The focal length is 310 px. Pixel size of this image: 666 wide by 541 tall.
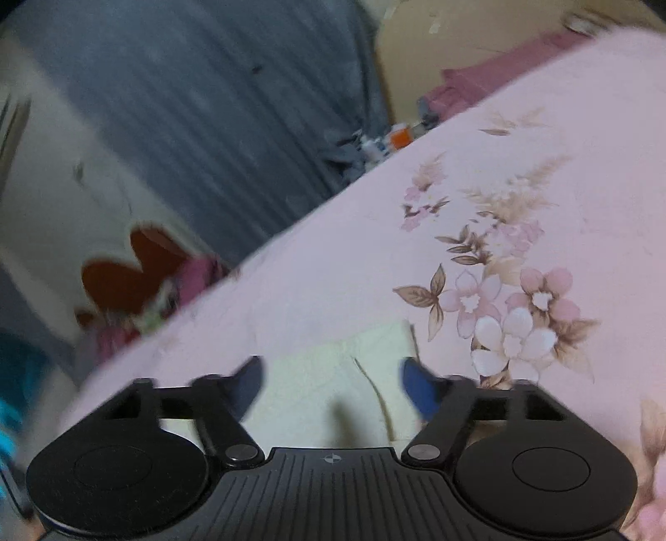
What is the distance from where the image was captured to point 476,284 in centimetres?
22.0

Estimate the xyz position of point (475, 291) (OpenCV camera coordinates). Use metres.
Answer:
(0.108, 0.003, 0.217)

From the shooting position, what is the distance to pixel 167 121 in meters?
1.14

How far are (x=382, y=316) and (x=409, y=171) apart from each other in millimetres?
203

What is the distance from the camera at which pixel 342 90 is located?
1166mm

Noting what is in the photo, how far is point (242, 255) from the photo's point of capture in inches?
65.13

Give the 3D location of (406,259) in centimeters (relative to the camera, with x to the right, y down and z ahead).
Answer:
(6.8, -2.6, 28.4)

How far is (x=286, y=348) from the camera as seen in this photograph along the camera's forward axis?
30.7 centimetres

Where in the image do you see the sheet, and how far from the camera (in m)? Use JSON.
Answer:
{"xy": [519, 187], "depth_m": 0.240}

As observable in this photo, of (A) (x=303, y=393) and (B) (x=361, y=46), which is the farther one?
(B) (x=361, y=46)

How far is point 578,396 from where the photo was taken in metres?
0.13

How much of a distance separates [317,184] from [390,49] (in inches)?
29.44

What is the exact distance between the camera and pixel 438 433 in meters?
0.06

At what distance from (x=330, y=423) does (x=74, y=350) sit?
7.867 feet

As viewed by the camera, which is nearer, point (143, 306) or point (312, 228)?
point (312, 228)

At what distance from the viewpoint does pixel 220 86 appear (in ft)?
3.55

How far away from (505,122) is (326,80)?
1116mm

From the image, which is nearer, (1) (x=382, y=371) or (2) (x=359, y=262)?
(1) (x=382, y=371)
